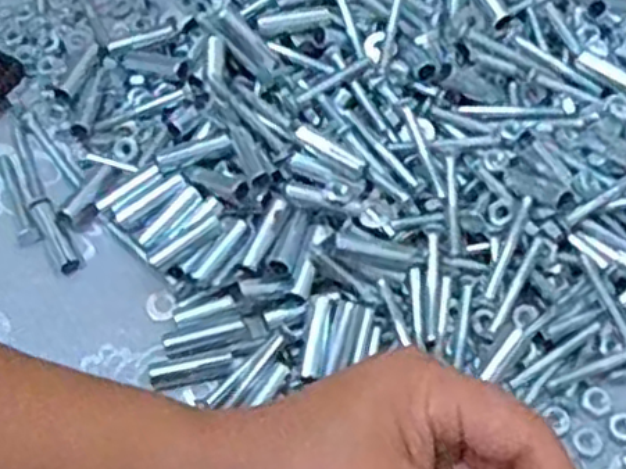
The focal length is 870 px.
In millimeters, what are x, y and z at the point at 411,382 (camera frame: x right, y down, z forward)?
(33, 50, 302)

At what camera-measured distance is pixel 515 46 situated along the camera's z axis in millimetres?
472

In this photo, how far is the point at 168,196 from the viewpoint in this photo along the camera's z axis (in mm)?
438

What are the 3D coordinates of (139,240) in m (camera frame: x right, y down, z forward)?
(-0.087, 0.003, 0.432)

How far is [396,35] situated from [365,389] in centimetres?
23.8

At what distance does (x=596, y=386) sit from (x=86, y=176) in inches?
10.61

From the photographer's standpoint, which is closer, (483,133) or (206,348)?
(206,348)

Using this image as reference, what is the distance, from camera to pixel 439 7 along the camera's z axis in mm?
483

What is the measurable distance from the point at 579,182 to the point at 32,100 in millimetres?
292

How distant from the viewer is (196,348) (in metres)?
0.406

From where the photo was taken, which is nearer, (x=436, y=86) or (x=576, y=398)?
(x=576, y=398)

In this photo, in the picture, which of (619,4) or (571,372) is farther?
(619,4)

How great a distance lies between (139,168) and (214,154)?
40 mm

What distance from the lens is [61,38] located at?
496 mm

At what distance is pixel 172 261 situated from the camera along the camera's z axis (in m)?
0.420

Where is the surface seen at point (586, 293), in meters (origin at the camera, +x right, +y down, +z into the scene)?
(0.130, 0.028, 0.433)

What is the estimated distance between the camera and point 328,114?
17.73 inches

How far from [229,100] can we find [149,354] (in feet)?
0.448

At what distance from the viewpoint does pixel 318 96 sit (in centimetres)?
44.9

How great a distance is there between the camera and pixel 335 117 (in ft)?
1.477

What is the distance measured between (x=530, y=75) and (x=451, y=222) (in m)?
0.095
